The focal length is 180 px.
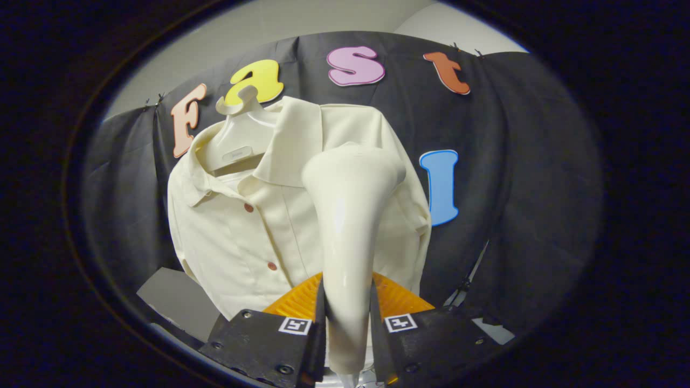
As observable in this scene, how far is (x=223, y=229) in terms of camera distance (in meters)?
0.21

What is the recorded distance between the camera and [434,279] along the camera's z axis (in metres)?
0.66

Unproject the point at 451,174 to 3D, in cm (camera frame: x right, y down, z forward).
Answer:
(36.1, -10.7, 55.1)

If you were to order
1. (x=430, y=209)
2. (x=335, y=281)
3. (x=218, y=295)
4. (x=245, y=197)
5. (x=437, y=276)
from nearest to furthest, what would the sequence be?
(x=335, y=281) → (x=245, y=197) → (x=218, y=295) → (x=430, y=209) → (x=437, y=276)

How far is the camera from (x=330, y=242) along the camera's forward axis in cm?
11.3

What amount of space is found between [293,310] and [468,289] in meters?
1.15

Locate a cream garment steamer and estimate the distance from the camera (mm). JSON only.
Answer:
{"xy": [347, 215], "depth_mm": 114}

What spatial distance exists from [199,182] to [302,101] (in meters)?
0.20

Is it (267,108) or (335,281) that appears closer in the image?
(335,281)

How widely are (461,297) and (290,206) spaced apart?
136.7 cm

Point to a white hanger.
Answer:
(240,126)

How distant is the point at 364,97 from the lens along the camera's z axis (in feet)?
1.59

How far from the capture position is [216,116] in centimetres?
43.9

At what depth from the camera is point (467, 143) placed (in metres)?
0.54

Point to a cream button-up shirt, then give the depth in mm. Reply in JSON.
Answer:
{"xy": [253, 226], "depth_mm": 207}

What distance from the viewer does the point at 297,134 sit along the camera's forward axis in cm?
19.5

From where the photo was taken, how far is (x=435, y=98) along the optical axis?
19.24 inches

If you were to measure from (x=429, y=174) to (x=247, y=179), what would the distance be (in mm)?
537

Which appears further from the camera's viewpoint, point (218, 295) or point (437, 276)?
point (437, 276)

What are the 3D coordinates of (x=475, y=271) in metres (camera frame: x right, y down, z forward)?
(0.710, 0.462, 0.739)

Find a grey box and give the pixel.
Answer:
(178, 302)
